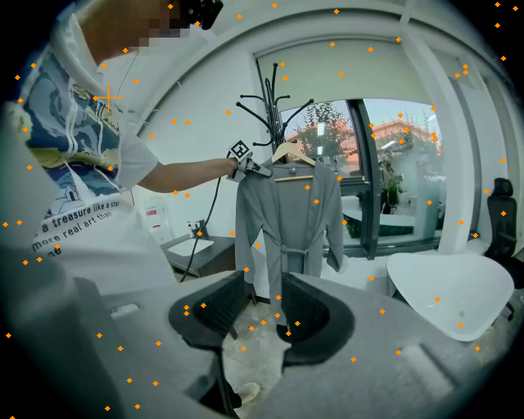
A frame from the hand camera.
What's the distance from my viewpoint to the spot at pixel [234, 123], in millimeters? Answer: 817 mm
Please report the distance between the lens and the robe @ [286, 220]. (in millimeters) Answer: 537 mm
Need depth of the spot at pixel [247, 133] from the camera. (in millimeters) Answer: 795 mm
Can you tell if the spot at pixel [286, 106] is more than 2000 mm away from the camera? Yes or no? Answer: No
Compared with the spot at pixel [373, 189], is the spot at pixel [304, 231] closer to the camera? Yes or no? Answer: Yes
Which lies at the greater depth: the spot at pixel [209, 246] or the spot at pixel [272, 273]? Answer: The spot at pixel [209, 246]
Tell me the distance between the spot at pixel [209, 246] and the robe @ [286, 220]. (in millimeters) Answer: 676 mm
